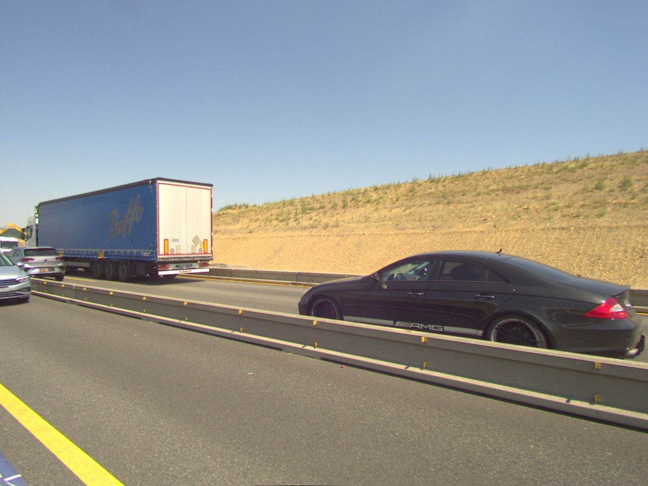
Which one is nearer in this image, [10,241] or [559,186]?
[559,186]

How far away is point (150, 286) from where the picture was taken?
615 inches

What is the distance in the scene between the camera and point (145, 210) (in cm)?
1524

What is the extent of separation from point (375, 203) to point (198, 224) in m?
44.3

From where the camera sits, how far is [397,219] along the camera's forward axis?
51388 mm

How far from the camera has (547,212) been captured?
41248 mm

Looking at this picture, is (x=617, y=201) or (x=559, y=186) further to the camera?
(x=559, y=186)

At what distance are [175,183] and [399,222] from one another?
38.9 m

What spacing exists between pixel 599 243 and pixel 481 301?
3180cm

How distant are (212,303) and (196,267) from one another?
17.5 feet

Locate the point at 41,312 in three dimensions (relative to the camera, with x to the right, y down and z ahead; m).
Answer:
(-6.63, 1.58, 9.10)

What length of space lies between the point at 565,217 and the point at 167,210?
110 feet

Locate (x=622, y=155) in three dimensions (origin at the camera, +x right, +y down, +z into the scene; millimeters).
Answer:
(31938, -9178, 45381)

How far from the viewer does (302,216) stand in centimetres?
6417

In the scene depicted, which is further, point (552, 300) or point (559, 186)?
point (559, 186)

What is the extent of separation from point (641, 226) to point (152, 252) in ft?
111

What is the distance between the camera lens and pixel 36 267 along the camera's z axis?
51.2 feet

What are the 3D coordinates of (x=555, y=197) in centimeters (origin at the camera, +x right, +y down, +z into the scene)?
(2381, -455, 4316)

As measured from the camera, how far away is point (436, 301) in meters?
5.44

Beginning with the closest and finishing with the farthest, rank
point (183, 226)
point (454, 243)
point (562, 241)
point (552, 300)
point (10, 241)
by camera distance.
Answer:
point (552, 300), point (183, 226), point (562, 241), point (454, 243), point (10, 241)

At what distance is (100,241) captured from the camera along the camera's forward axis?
17695 millimetres

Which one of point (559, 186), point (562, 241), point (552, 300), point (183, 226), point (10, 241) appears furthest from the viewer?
point (10, 241)

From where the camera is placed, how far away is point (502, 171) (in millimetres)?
52761
